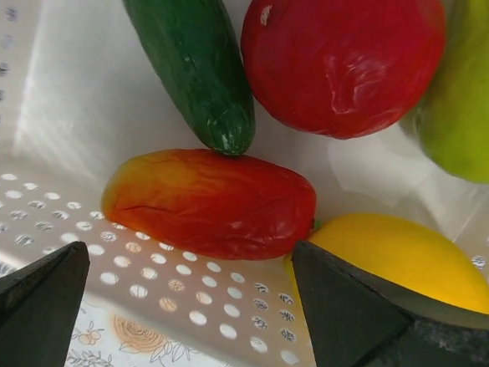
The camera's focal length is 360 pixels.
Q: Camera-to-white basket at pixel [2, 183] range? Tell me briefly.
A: It's 0.210 m away.
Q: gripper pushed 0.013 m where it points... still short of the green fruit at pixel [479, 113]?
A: yep
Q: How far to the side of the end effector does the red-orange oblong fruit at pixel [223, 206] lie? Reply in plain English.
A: For the red-orange oblong fruit at pixel [223, 206]: 0.016 m to the right.
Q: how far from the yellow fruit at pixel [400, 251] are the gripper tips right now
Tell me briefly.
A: Around 0.090 m, I'd say.
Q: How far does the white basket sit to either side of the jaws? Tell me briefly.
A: From here, 0.110 m to the left.
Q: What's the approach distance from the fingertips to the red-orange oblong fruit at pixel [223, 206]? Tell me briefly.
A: The red-orange oblong fruit at pixel [223, 206]: 0.027 m.
